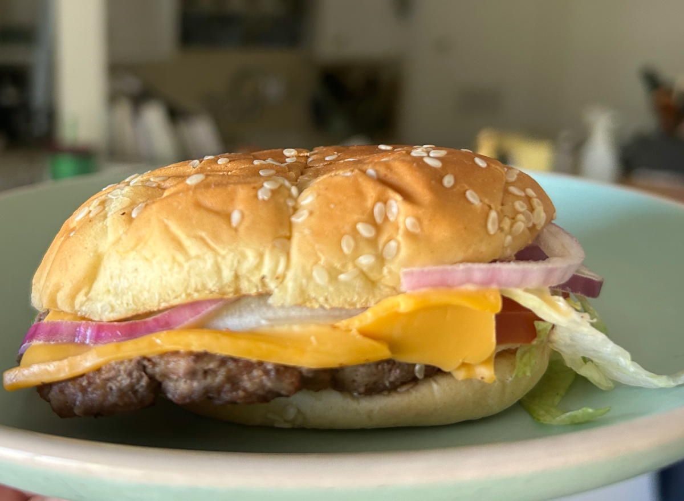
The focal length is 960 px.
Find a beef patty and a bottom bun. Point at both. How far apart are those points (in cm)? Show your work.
Beef patty: at (212, 381), depth ≈ 18.9 cm
Bottom bun: at (390, 404), depth ≈ 19.8 cm
Offset in the image plane ≈ 3.6 cm
Depth offset = 19.8 − 18.9 = 0.9 cm
Distance = √(offset in the image plane² + depth offset²) = √(3.6² + 0.9²) = 3.7 cm
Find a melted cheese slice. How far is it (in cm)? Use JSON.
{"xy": [311, 344], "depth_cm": 19.0}
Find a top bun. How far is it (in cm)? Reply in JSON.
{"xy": [286, 227], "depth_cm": 19.6}
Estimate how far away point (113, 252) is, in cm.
19.7
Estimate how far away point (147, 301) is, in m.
0.19
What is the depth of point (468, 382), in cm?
19.8
